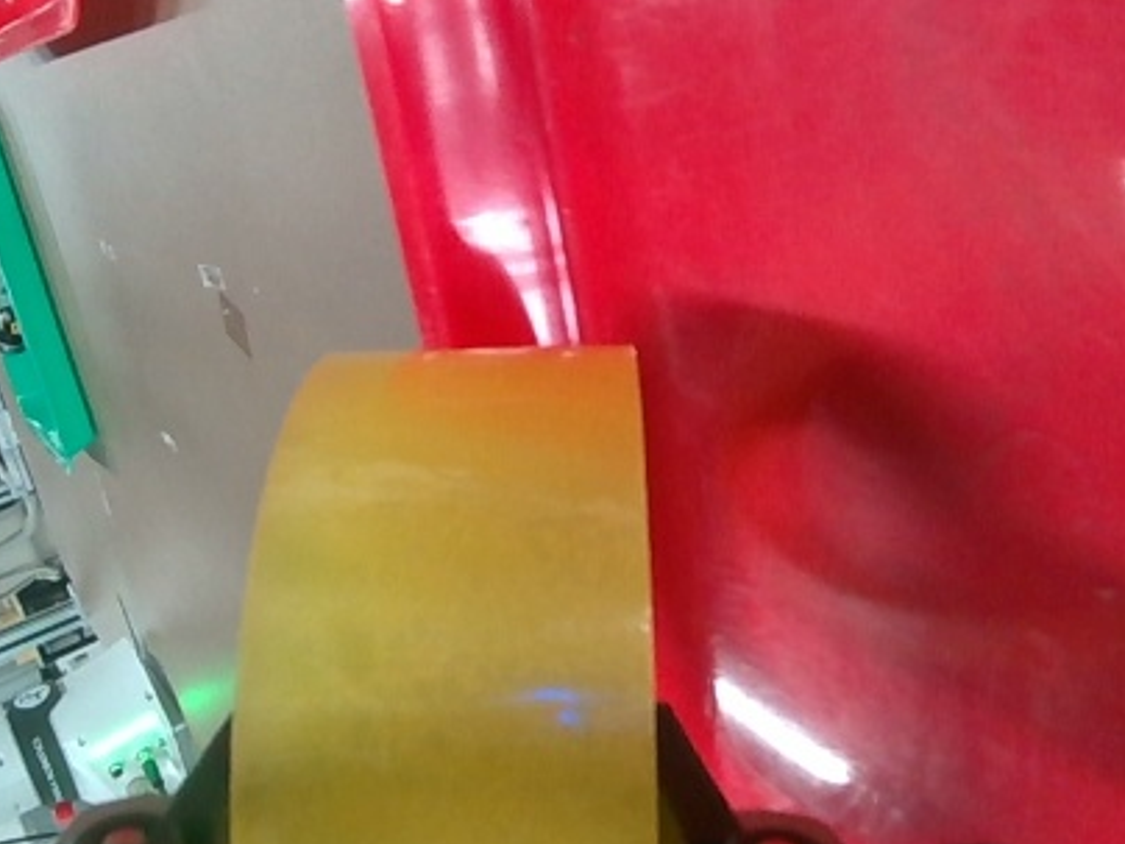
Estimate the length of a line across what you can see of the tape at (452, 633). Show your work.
Real size ≈ 4.7 cm
Edges: (238, 685), (653, 685)
Apparent size = 653 - 238 = 415 px
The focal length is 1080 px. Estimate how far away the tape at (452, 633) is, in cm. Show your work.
Depth = focal length * real size / apparent size = 1080 * 4.7 / 415 = 12.2 cm
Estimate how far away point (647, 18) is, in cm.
19.3
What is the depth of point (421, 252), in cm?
23.1
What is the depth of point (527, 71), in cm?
22.5
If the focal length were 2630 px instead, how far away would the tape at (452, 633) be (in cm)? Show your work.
Depth = focal length * real size / apparent size = 2630 * 4.7 / 415 = 29.8 cm
